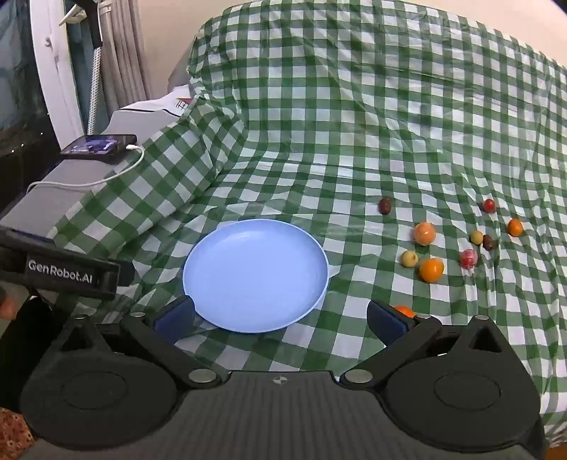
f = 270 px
From this photo, how wide is the light blue plate?
20cm

The light blue plate or the checked cloth, which one's closer?
the light blue plate

the depth at the phone?
36cm

